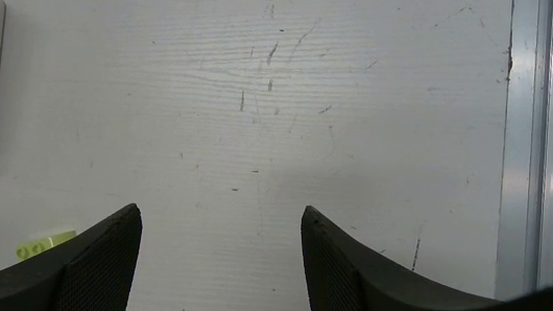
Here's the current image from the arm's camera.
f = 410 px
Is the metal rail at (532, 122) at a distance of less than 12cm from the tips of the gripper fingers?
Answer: No
